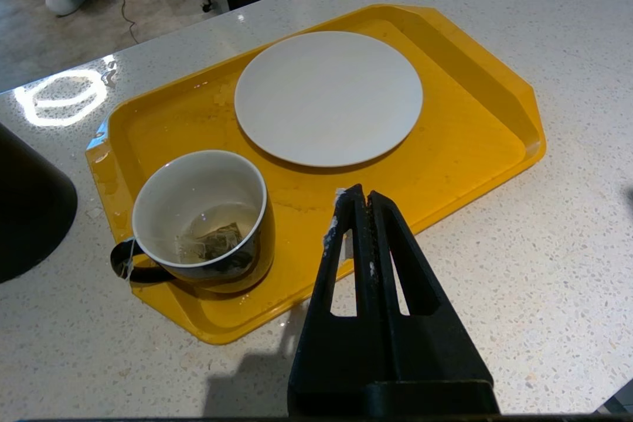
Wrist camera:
Camera-wise, the black kettle or the yellow tray, which is closer? Reply in plain English. The black kettle is closest.
The white plate: how wide? Reply in plain English. About 20.2 centimeters across.
What's the distance to the mug from the camera position? Reply in plain English. I'd say 31.5 centimeters.
